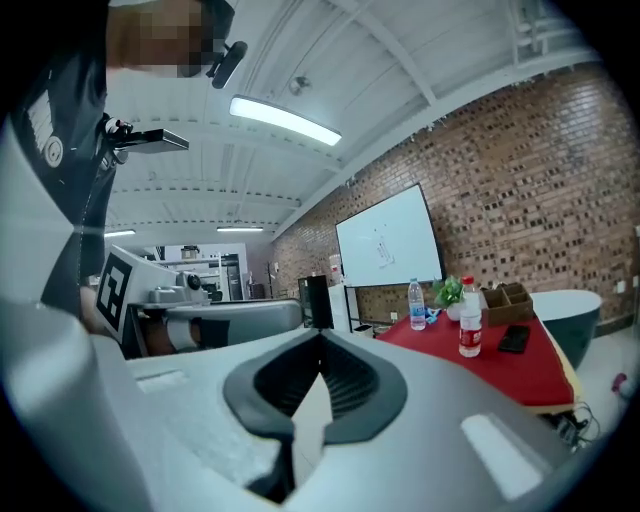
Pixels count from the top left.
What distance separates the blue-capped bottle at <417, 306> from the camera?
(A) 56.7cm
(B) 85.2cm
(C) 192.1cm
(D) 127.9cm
(A)
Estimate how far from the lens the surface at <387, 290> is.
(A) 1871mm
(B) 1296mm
(A)
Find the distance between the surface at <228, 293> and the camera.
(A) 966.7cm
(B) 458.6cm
(B)
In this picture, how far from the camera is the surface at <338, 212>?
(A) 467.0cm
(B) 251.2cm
(B)
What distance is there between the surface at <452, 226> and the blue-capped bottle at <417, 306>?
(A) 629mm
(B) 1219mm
(B)
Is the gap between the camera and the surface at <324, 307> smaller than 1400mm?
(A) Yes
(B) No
(B)
